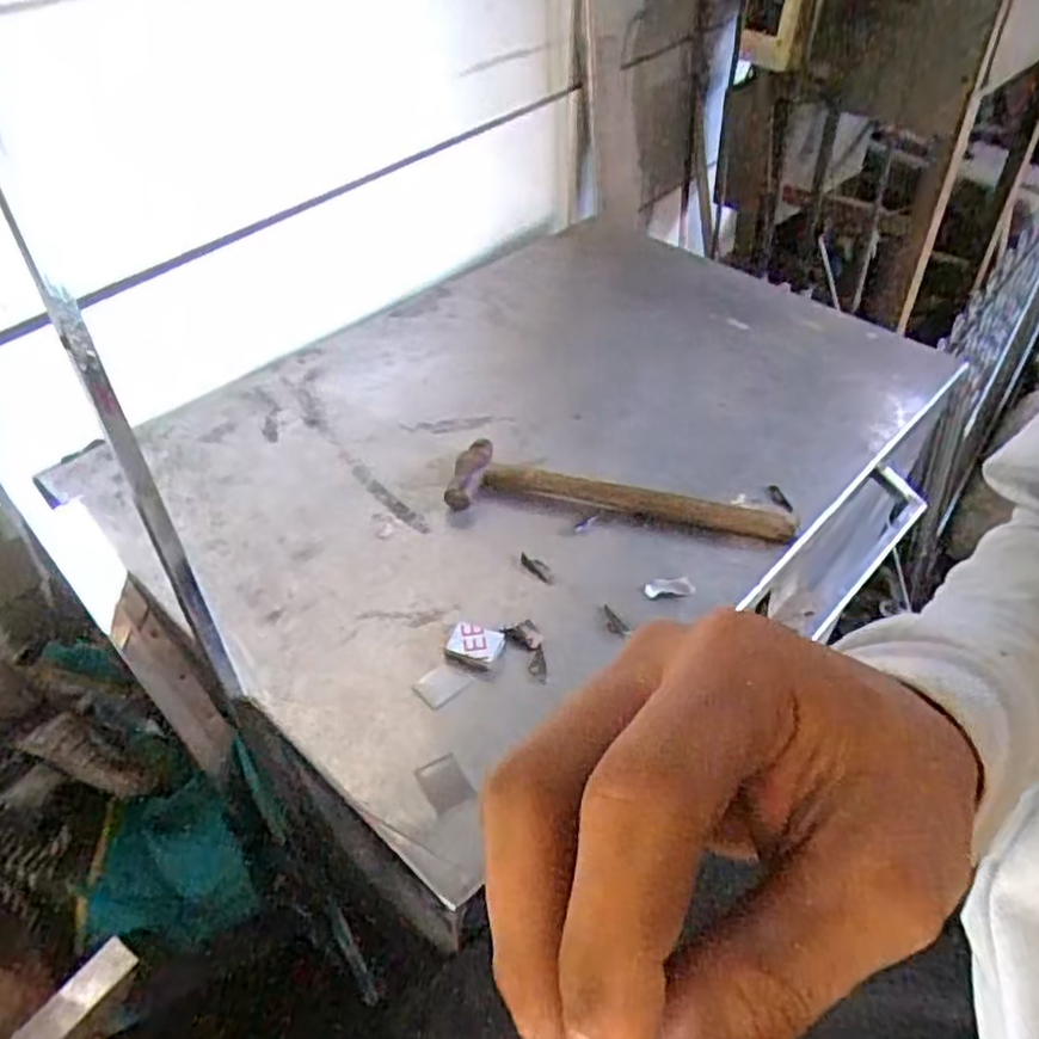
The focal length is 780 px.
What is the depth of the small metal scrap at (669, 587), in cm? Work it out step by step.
Opposite edges: (643, 590), (694, 586)
Real span parallel to the image plane ≈ 3.9 cm
Span in the image = √((694 − 643)² + (590 − 586)²) = 51 px
Depth = focal length × real span / span in the image = 780 × 3.9 / 51 = 59.6 cm
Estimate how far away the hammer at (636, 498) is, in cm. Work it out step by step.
Opposite edges: (446, 487), (797, 520)
Real span parallel to the image plane ≈ 29.4 cm
Span in the image = √((797 − 446)² + (520 − 487)²) = 353 px
Depth = focal length × real span / span in the image = 780 × 29.4 / 353 = 65.0 cm
